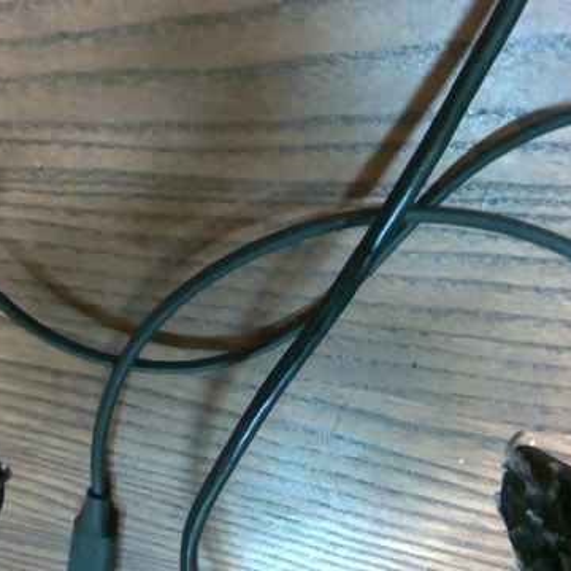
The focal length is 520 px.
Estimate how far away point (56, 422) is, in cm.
15.3
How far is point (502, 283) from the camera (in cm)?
12.9
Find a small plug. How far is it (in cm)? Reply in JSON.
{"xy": [92, 538], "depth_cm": 15.6}
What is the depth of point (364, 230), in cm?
12.8
